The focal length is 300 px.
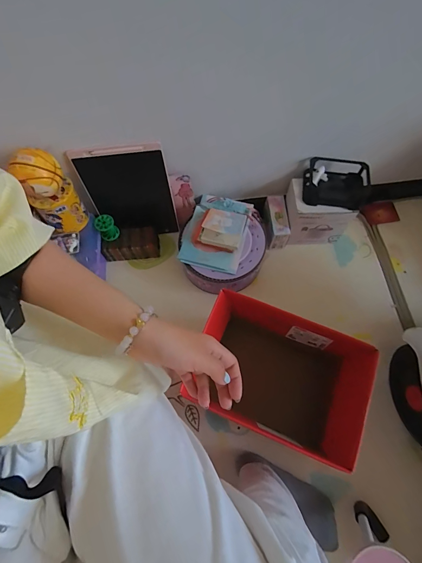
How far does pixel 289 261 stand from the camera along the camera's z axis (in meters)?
0.81

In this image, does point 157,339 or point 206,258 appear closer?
point 157,339

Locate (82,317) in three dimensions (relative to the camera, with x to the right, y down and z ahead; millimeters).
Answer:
(-123, 34, 290)

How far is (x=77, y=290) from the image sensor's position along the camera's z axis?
283 millimetres

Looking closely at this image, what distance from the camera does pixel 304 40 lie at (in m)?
0.49

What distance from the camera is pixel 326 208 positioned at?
0.67 meters

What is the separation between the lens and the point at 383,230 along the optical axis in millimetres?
814

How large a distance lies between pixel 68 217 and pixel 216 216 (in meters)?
0.32

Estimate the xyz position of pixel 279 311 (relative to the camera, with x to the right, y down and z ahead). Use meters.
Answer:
(0.122, 0.054, 0.547)

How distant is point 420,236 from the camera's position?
2.605 ft

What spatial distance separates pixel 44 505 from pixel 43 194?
1.692 ft

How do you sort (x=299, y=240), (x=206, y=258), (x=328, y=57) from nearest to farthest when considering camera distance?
1. (x=328, y=57)
2. (x=206, y=258)
3. (x=299, y=240)

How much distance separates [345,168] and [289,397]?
0.54 m

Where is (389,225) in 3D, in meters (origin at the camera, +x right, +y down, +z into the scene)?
(0.478, -0.149, 0.815)

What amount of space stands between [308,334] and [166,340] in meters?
0.35

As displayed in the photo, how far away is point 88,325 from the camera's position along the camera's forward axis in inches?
11.54

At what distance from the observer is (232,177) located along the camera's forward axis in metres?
0.74

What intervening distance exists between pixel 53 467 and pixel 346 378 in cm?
47.0

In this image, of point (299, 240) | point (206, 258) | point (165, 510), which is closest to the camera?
point (165, 510)

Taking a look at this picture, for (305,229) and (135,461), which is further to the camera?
(305,229)

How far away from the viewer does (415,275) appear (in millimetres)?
754

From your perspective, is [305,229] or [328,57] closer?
[328,57]

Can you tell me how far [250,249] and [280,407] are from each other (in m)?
0.35
